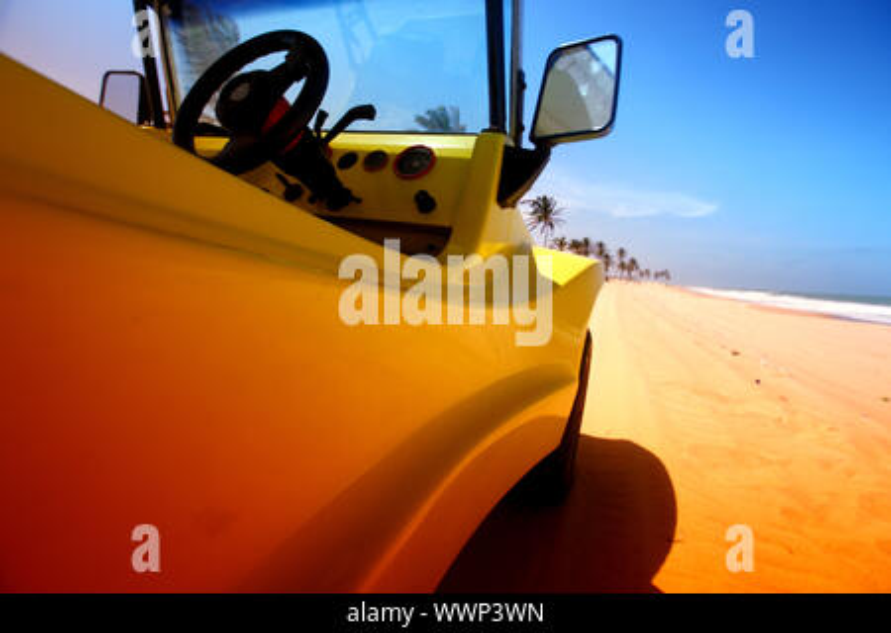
Operator: I'm trying to figure out if the surface at (262, 497) or the tire is closer to the camera. Which?
Robot: surface at (262, 497)
Operator: Say the depth of the surface at (373, 90). Use metres. Digits only.
Robot: 1.313
Operator: Which would the camera see as farther away: the surface at (20, 313) or the surface at (430, 204)?
Robot: surface at (430, 204)
Operator: How distant is the surface at (373, 90) from the tire at (565, 453)? Use metres. Digits only.
Robot: 1.109
Operator: How long would a straight line from the surface at (262, 497) to the surface at (20, 313) be? Use metres. Digits only.
Robot: 0.253
